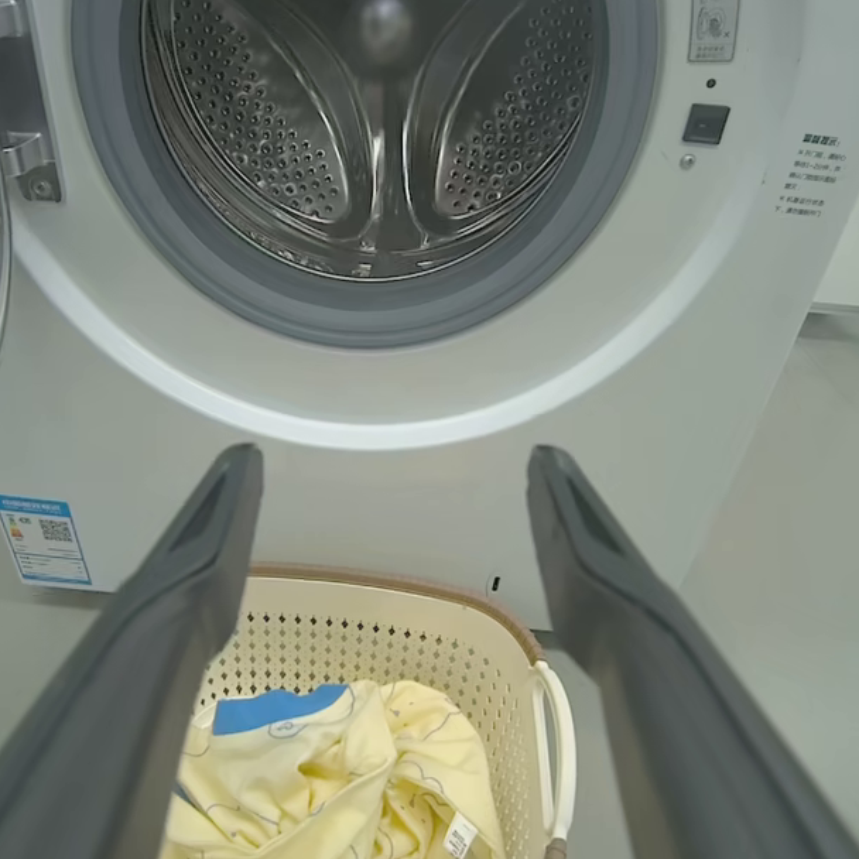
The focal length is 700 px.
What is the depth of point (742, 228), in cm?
40.8
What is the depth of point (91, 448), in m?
0.53
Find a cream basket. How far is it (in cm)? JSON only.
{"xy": [365, 622], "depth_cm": 53.4}
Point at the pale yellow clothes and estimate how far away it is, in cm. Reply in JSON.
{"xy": [322, 776], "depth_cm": 41.3}
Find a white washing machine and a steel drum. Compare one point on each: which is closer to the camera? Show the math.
White washing machine: pixel (396, 468), depth ≈ 52.5 cm
Steel drum: pixel (375, 71), depth ≈ 43.9 cm
Depths: 43.9 < 52.5
Closer: steel drum
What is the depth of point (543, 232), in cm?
43.4
